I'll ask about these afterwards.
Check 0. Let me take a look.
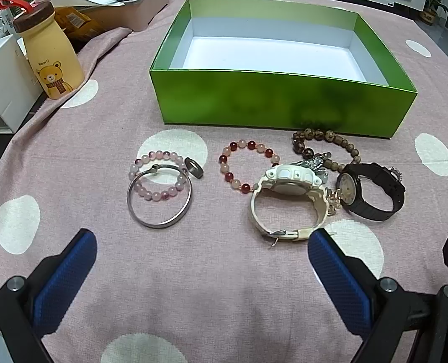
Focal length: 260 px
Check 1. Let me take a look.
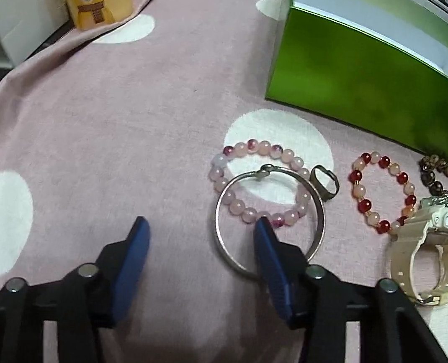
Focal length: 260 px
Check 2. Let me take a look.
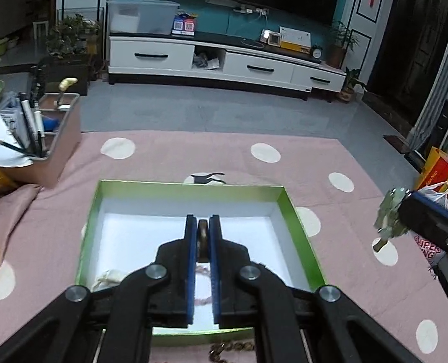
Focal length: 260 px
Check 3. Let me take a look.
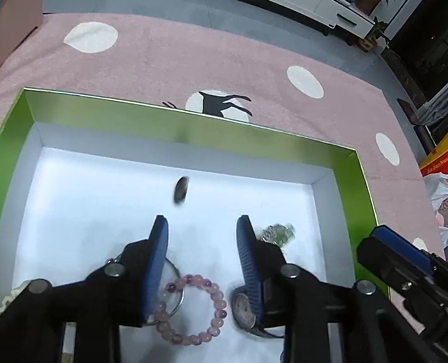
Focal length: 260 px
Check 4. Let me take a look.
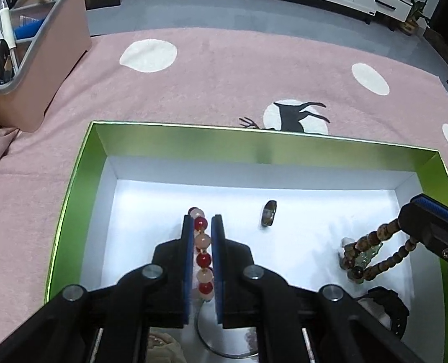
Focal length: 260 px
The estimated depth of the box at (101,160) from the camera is 15.1 centimeters.
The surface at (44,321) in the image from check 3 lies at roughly 5.2 centimeters from the camera.
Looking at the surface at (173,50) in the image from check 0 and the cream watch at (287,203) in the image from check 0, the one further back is the surface at (173,50) in the image from check 0.
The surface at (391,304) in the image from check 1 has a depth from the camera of 6.3 centimeters.
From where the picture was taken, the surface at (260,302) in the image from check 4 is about 7.2 centimeters away.
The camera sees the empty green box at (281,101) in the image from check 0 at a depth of 23.3 centimeters.
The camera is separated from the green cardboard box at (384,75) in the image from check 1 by 12.7 centimeters.
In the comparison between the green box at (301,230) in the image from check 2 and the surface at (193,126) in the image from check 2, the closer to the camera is the green box at (301,230) in the image from check 2.
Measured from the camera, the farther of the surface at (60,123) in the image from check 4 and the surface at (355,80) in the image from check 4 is the surface at (355,80) in the image from check 4.
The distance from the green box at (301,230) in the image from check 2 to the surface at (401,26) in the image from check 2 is 312.8 centimeters.
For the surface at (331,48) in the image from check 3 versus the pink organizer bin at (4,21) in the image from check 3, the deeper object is the surface at (331,48) in the image from check 3.
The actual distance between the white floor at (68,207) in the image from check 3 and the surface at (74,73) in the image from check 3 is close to 15.2 centimeters.
